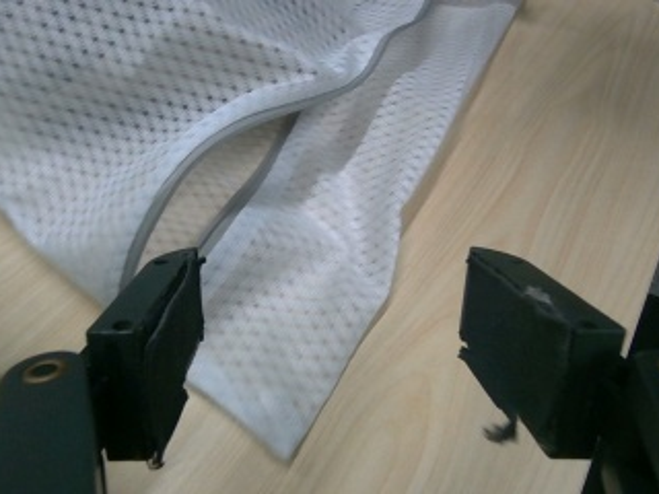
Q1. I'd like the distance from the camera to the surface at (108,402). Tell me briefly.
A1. It's roughly 6.8 cm from the lens.

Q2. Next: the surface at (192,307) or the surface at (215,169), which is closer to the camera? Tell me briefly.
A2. The surface at (192,307) is closer to the camera.

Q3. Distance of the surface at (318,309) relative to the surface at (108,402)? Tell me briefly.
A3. Roughly 11.9 cm in a straight line.

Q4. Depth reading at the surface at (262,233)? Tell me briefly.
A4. Looks like 19.5 cm.

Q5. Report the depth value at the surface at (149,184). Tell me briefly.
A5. Roughly 17.0 cm from the viewpoint.

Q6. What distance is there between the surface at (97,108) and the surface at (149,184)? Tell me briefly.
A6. Just about 5.4 cm.

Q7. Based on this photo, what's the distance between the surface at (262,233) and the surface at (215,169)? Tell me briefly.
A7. Around 4.8 cm, point to point.

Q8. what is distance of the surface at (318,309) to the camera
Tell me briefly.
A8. The depth is 18.2 cm.

